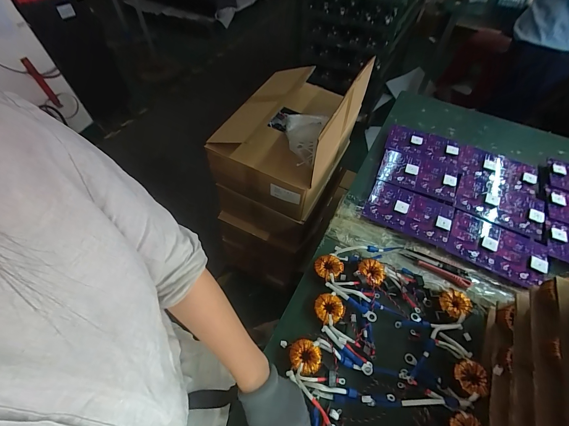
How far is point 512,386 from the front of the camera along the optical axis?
427mm

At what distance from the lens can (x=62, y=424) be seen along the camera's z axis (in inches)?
7.87

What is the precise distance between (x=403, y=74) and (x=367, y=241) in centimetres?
193.7

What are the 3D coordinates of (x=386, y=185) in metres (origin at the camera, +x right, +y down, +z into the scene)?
(0.274, -0.073, 0.747)

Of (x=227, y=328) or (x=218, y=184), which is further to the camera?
(x=218, y=184)

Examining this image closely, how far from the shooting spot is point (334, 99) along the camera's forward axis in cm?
87.7

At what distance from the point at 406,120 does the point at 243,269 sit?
89.0cm

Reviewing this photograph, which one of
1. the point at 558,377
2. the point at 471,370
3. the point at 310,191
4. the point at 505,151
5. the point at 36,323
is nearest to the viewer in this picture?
the point at 36,323

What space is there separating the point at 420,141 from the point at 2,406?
940 mm

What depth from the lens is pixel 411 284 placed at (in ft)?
1.970

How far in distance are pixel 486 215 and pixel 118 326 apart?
0.787 m

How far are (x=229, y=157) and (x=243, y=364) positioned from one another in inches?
20.38

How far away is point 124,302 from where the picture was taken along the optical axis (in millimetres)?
248

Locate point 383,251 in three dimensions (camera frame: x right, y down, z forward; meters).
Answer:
(0.222, 0.086, 0.625)

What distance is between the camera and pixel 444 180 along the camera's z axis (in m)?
0.740

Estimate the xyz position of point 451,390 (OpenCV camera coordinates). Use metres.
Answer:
(0.294, 0.313, 0.489)

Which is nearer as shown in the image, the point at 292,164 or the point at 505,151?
the point at 292,164

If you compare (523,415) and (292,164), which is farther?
(292,164)

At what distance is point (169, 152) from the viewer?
2201 millimetres

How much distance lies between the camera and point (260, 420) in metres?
0.365

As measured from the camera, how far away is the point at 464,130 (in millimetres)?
911

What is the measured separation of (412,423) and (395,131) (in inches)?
29.40

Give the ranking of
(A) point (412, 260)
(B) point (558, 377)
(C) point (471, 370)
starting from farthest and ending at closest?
(A) point (412, 260) > (C) point (471, 370) > (B) point (558, 377)
